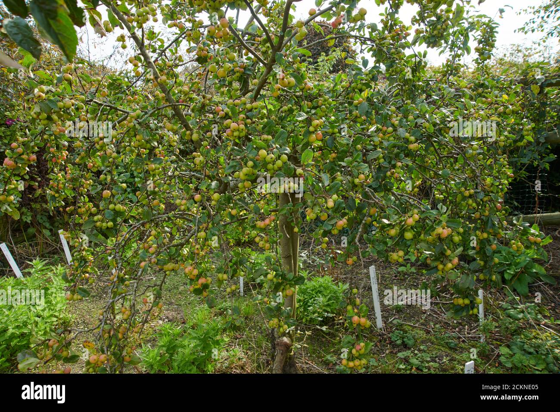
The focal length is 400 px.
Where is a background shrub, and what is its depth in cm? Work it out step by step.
Position in the image: (319, 299)
Endpoints: (301, 319), (339, 282)
Size in the image = sqrt((339 - 301)**2 + (319 - 282)**2) = 53 px
Real size ~ 29.3 cm
Depth = focal length * real size / size in the image = 400 * 29.3 / 53 = 221.1 cm
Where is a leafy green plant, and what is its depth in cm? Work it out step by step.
Position in the image: (184, 349)
Endpoints: (142, 360), (222, 339)
Size in the image = sqrt((222 - 142)**2 + (360 - 339)**2) = 83 px
Real size ~ 36.3 cm
Depth = focal length * real size / size in the image = 400 * 36.3 / 83 = 174.9 cm
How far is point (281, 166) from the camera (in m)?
1.115
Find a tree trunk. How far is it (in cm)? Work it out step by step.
Position in the image: (289, 267)
Endpoints: (284, 372), (289, 193)
Size in the image = sqrt((289 - 284)**2 + (372 - 193)**2) = 179 px
Real size ~ 74.0 cm
Depth = focal length * real size / size in the image = 400 * 74.0 / 179 = 165.4 cm
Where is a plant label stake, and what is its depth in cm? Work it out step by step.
Position in the image: (375, 296)
Endpoints: (371, 266), (380, 328)
Size in the image = sqrt((380 - 371)**2 + (328 - 266)**2) = 63 px
Real size ~ 33.8 cm
Depth = focal length * real size / size in the image = 400 * 33.8 / 63 = 214.6 cm
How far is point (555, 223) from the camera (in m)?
3.104
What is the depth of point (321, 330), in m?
2.147
